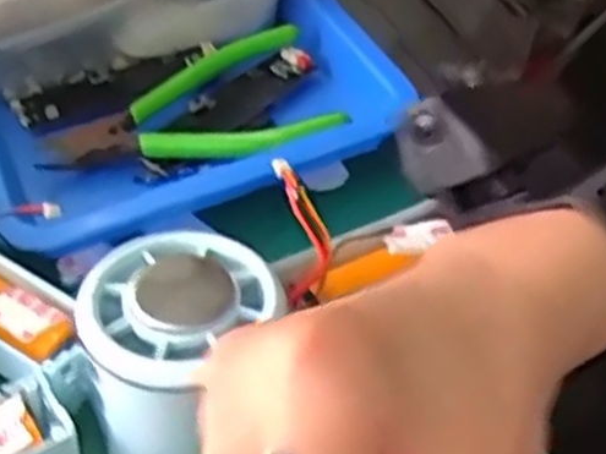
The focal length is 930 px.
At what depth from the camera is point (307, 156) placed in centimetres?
35.7

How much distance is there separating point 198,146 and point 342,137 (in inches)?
2.28

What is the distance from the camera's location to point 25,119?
0.403 meters

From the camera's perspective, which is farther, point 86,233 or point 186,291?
point 86,233

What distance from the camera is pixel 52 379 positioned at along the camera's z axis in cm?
28.1

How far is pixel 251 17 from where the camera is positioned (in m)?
0.433

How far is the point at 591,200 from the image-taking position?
0.894ft

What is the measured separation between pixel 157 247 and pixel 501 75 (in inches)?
23.34

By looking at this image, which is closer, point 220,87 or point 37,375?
point 37,375

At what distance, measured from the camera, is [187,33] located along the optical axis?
16.51 inches

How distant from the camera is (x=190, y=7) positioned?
0.409 meters

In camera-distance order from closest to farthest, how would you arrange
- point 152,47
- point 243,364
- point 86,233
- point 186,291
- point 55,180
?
point 243,364 → point 186,291 → point 86,233 → point 55,180 → point 152,47

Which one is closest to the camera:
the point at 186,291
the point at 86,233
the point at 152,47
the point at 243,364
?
the point at 243,364

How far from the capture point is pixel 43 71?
1.322ft

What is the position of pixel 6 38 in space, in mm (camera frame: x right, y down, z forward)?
(-124, -79, 381)

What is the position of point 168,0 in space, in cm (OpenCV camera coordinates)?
(-5.9, -9.9, 40.0)

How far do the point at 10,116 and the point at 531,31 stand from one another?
548 mm

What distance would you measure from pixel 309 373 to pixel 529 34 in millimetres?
692

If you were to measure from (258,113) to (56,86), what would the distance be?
3.67 inches

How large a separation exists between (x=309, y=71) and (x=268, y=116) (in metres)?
0.033

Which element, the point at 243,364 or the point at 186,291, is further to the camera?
the point at 186,291

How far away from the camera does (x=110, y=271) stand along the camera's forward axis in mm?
265

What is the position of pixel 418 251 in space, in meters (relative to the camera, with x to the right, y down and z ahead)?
(0.038, 0.008, 0.310)
